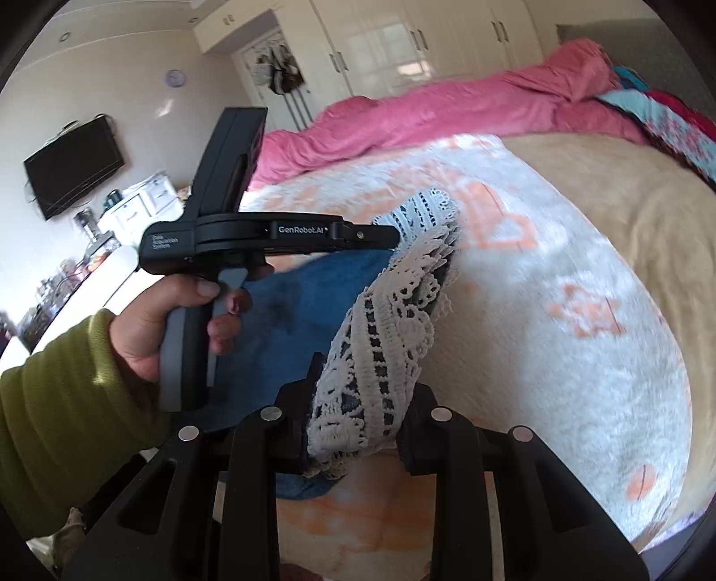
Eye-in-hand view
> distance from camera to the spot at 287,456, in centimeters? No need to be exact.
6
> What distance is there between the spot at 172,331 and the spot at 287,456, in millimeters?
141
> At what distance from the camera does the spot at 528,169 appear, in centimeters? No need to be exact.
36
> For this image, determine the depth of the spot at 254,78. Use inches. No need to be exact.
100
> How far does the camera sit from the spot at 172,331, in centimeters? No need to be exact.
15
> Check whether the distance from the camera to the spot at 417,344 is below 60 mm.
no
